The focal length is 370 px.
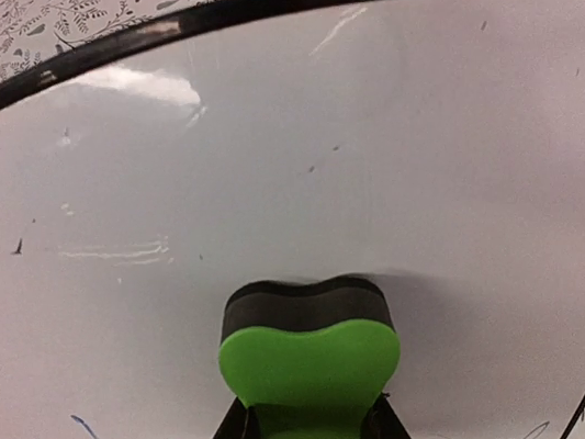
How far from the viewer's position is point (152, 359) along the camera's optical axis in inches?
3.74

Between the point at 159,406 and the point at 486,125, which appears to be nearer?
the point at 486,125

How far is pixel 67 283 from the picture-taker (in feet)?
0.273

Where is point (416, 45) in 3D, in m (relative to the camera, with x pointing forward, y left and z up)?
(0.066, -0.024, 0.034)

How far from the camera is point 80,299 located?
8.5 centimetres

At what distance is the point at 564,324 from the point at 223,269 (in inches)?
4.68

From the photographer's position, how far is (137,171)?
7.3 centimetres

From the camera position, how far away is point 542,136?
0.078m

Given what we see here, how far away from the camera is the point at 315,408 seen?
0.077m

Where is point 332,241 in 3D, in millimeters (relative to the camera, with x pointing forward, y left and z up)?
(83, -9, -5)

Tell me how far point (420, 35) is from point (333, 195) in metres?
0.038

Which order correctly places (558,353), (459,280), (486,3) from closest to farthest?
(486,3) < (459,280) < (558,353)

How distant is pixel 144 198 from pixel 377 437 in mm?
73

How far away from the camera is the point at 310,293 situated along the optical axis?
3.30 inches

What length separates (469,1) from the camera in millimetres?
63

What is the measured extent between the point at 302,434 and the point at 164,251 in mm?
54

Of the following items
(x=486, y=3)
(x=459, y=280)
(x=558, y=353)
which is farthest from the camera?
(x=558, y=353)

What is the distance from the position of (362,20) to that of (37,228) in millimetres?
86

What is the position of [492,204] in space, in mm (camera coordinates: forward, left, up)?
(83, -49, 3)

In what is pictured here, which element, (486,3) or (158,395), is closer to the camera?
(486,3)

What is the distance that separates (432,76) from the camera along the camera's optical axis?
68 mm

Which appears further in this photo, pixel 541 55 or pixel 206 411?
pixel 206 411

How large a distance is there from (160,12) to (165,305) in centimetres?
39.6
